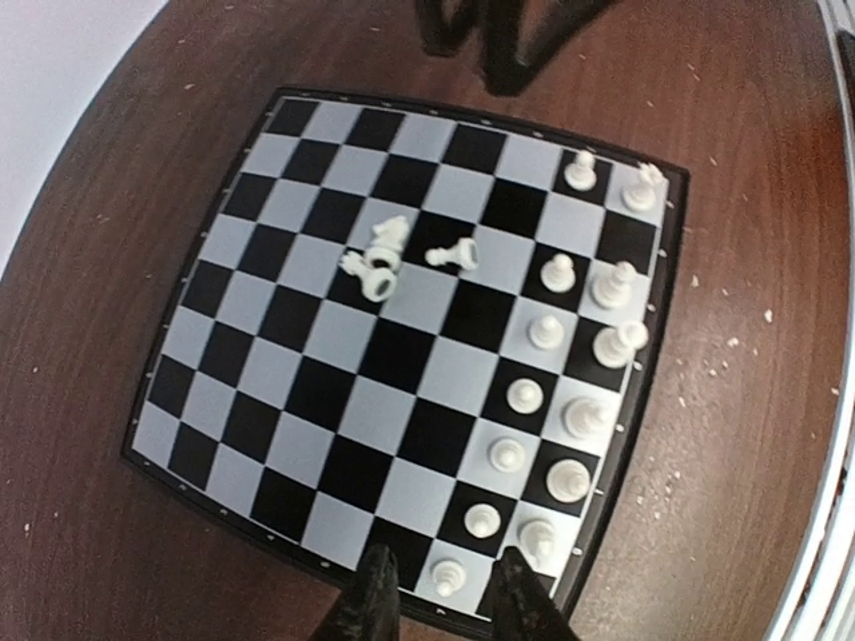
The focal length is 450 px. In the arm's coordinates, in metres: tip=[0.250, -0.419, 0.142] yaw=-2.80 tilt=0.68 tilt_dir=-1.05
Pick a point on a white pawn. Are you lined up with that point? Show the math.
White pawn: pixel (556, 274)
Spot straight below the gripper: (477, 504)
Error right in the picture ~ 0.040 m
Error up in the picture ~ 0.109 m
Picture right, in the arm's axes = (cos(yaw), sin(yaw)) = (cos(-2.80), sin(-2.80)) = (-0.942, -0.335)
Picture up, in the arm's axes = (-sin(yaw), cos(yaw)) = (0.335, -0.942)
Move = error right * picture right + error up * picture up = 0.040 * (-0.942, -0.335) + 0.109 * (0.335, -0.942) = (-0.001, -0.116) m
Target = tip + move = (0.250, -0.419) + (-0.001, -0.116) = (0.249, -0.535) m
Distance to move = sqrt((-0.001)**2 + (-0.116)**2) = 0.116 m
Lined up (within 0.02 m)? 0.116 >= 0.02, so no
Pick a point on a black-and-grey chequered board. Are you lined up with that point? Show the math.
Black-and-grey chequered board: pixel (327, 419)
Spot straight below the gripper: (477, 504)
Error right in the picture ~ -0.075 m
Error up in the picture ~ 0.039 m
Picture right, in the arm's axes = (cos(yaw), sin(yaw)) = (cos(-2.80), sin(-2.80)) = (-0.942, -0.335)
Picture up, in the arm's axes = (-sin(yaw), cos(yaw)) = (0.335, -0.942)
Move = error right * picture right + error up * picture up = -0.075 * (-0.942, -0.335) + 0.039 * (0.335, -0.942) = (0.084, -0.012) m
Target = tip + move = (0.250, -0.419) + (0.084, -0.012) = (0.334, -0.431) m
Distance to move = sqrt(0.084**2 + (-0.012)**2) = 0.085 m
Lined up (within 0.02 m)? 0.085 >= 0.02, so no
